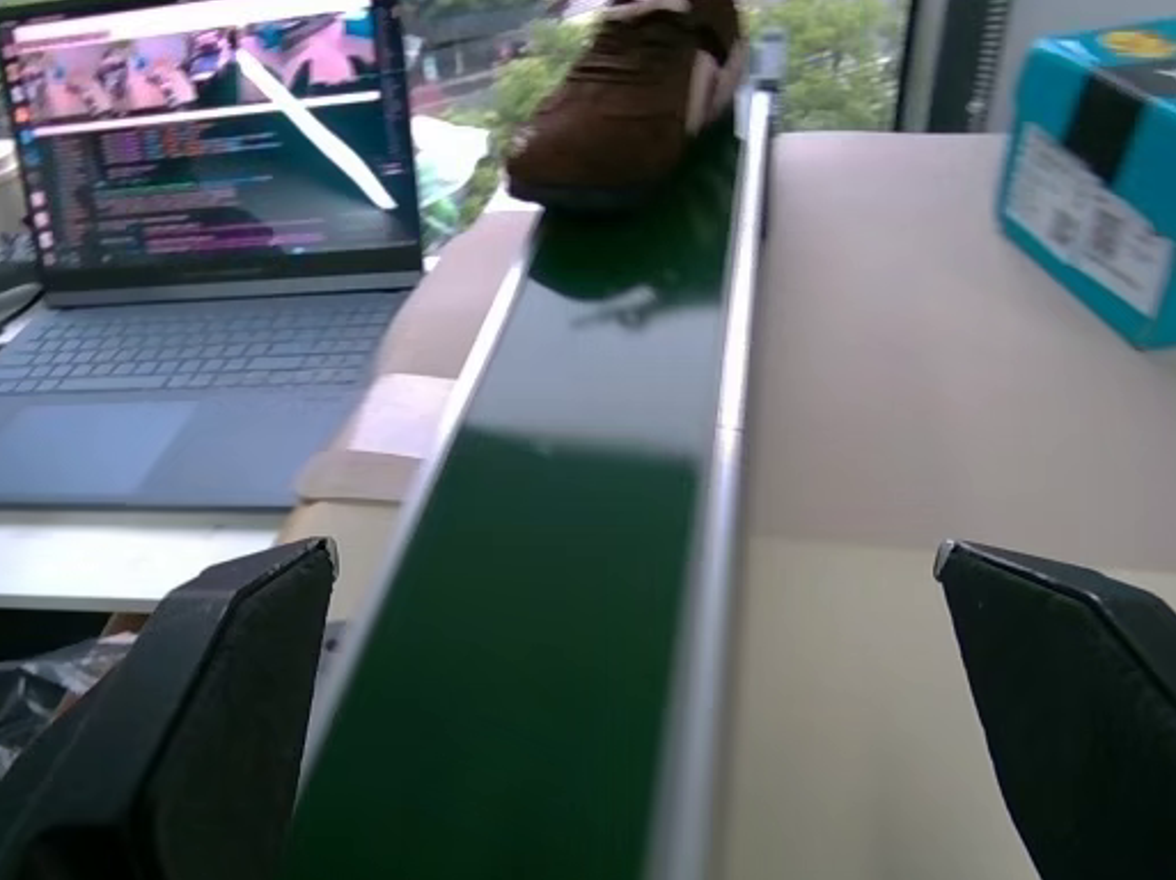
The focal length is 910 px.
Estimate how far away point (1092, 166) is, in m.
0.377
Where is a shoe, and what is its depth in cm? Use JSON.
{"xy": [624, 79], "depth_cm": 36.7}
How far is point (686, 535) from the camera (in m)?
0.235
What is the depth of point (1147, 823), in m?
0.069
